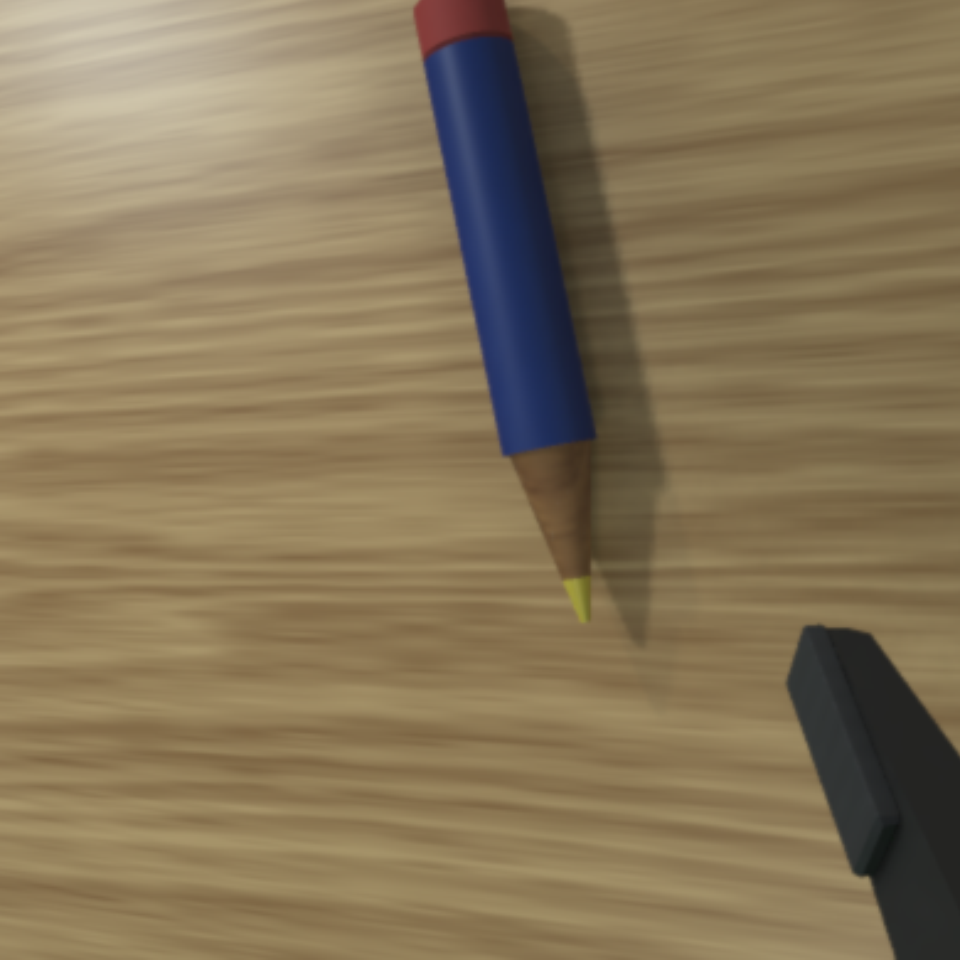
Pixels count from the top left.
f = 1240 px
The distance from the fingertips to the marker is eleven centimetres.
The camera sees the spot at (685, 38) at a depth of twenty centimetres.
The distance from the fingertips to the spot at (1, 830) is eighteen centimetres.
